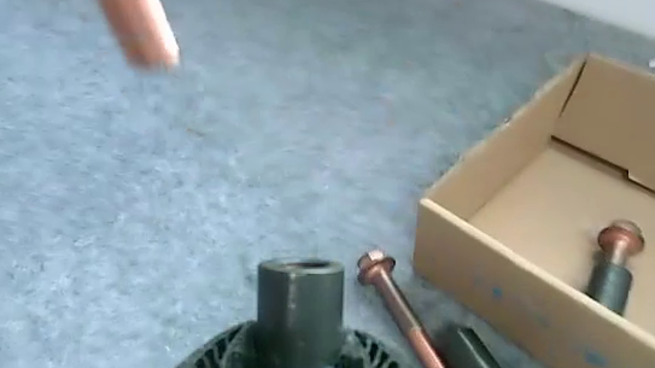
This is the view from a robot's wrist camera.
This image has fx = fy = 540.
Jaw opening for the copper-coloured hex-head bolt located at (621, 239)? About 0.021 meters across.
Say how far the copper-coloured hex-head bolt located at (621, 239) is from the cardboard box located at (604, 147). Approximately 0.075 meters.
